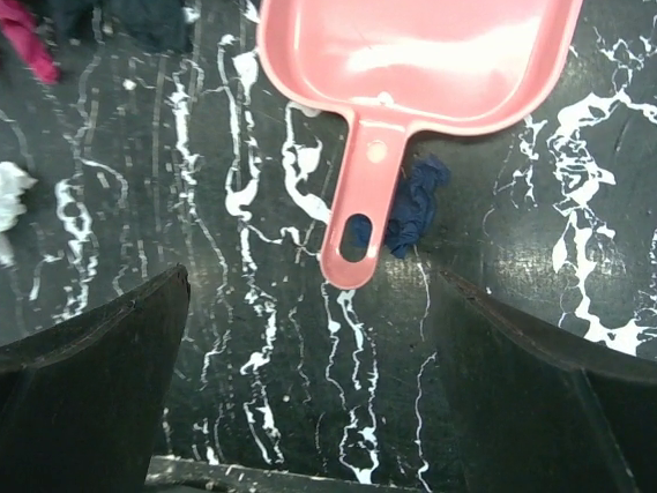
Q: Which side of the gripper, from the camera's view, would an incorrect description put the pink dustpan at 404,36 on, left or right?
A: Left.
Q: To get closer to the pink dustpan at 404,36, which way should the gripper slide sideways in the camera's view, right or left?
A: Right.
